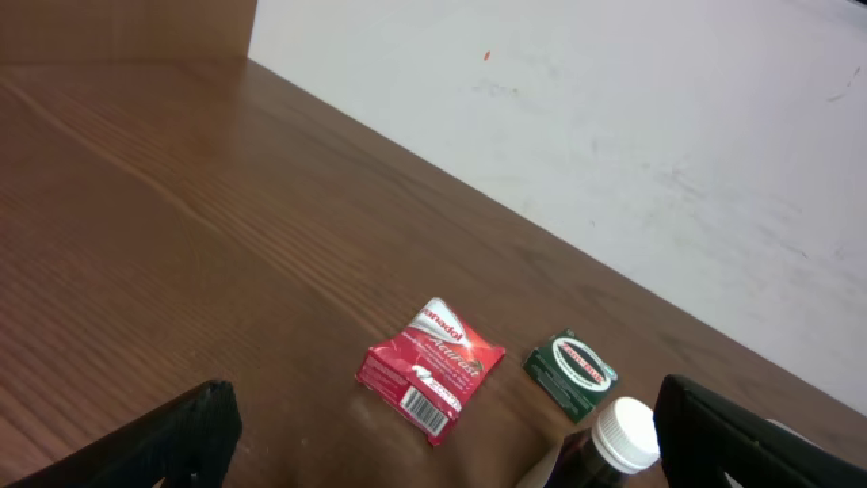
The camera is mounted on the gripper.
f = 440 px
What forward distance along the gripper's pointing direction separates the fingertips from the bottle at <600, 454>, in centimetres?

approximately 7 centimetres

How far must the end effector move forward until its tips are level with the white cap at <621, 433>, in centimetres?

approximately 7 centimetres

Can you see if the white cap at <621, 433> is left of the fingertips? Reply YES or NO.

NO

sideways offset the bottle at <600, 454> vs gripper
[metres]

0.08 metres right

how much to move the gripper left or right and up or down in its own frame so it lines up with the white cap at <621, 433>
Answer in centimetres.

9 centimetres right / 10 centimetres down

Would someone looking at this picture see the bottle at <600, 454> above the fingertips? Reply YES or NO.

NO

